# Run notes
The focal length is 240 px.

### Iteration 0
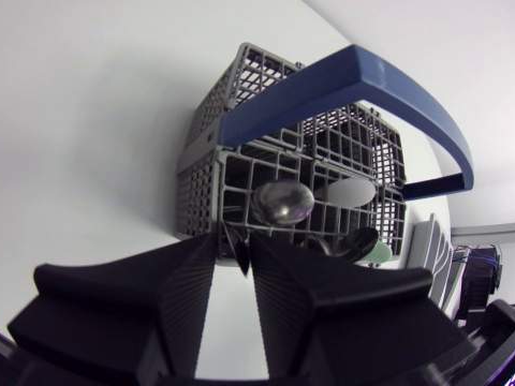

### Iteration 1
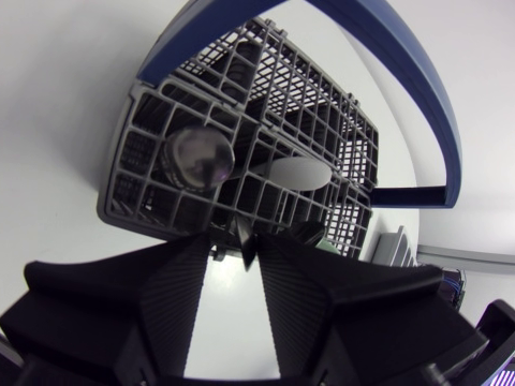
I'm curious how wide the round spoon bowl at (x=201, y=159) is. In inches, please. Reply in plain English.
It's about 1.2 inches across.

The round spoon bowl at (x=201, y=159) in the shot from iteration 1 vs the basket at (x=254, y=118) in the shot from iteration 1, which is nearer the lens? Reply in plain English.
I'd say the round spoon bowl.

